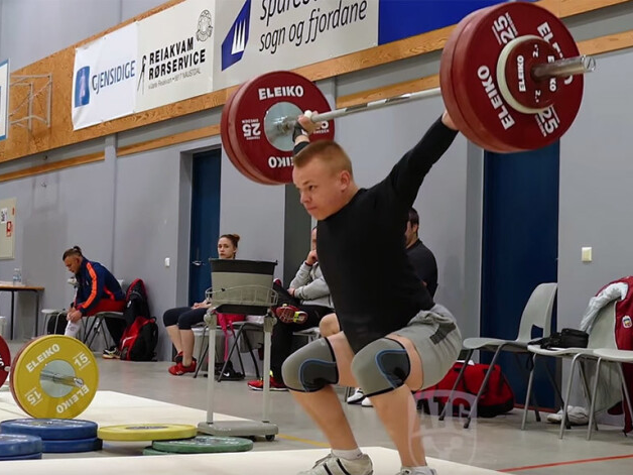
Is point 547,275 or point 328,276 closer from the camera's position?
point 328,276

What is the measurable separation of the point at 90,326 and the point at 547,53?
847cm

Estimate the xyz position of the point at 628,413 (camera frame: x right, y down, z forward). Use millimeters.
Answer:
(1674, 947, 5142)

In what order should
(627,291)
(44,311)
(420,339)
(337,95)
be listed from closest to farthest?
(420,339), (627,291), (337,95), (44,311)

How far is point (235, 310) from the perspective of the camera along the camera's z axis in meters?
4.63

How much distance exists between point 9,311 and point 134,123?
4.38m

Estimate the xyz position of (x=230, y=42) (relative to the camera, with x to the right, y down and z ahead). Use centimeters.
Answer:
(-79, -178, 875)

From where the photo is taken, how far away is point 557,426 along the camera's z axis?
5.42 metres

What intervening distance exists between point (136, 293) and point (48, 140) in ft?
11.4

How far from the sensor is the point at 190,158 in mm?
9683

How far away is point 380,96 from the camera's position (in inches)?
287

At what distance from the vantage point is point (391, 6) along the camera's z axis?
7.12 metres

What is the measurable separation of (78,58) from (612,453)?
8763mm

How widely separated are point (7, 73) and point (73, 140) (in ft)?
5.01

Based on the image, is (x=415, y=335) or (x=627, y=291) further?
(x=627, y=291)

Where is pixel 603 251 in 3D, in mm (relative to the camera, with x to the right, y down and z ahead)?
(1666, 82, 5568)

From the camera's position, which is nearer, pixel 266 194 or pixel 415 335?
pixel 415 335

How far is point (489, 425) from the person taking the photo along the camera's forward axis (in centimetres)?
540

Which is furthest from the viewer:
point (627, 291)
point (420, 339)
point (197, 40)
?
point (197, 40)

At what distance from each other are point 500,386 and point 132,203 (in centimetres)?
570

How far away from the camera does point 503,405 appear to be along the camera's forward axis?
5711 millimetres

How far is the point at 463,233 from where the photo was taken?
21.2 ft

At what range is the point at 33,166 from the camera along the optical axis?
12.8m
